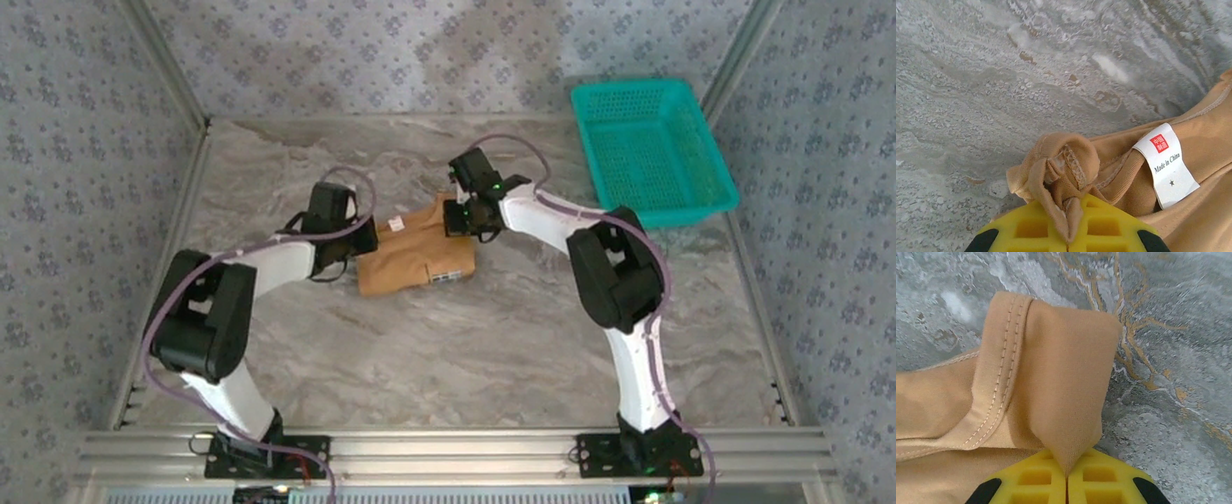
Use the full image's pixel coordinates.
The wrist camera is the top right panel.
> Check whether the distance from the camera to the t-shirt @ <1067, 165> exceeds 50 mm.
yep
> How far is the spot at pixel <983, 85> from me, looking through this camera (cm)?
12.6 cm
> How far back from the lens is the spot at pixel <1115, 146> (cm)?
11.7 cm
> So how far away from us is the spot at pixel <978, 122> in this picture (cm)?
12.2 cm
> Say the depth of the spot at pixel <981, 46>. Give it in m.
0.130 m
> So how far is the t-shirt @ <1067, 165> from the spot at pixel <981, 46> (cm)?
9.6 cm
